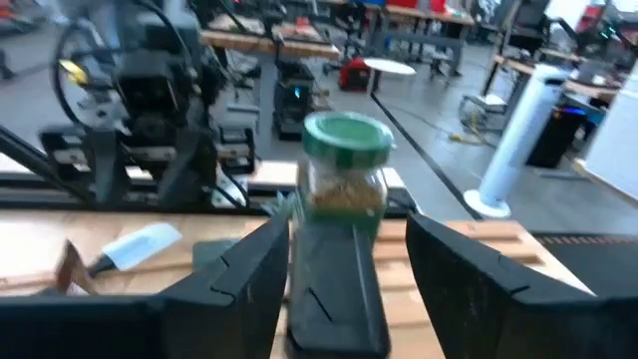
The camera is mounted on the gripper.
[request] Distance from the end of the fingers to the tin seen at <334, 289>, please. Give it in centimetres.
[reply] 1.9 cm from the fingertips.
